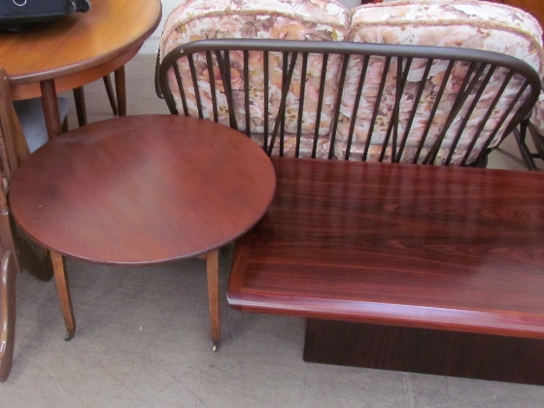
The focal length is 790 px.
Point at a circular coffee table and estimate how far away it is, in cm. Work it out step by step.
Location: (143, 195)
Opposite edges: (11, 207), (275, 184)
Size in the image = √((275 - 11)² + (207 - 184)²) = 265 px
True size ≈ 66.5 cm
Distance from the camera = focal length · true size / size in the image = 790 · 66.5 / 265 = 198.2 cm
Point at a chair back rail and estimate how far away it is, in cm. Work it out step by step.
Location: (353, 97)
Opposite edges: (160, 83), (530, 109)
Size in the image = √((530 - 160)² + (109 - 83)²) = 371 px
True size ≈ 96.8 cm
Distance from the camera = focal length · true size / size in the image = 790 · 96.8 / 371 = 206.1 cm
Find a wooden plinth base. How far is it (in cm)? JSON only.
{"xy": [467, 354], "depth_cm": 206.3}
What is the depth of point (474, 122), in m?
2.08
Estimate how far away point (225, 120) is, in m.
2.25
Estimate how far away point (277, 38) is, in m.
2.00
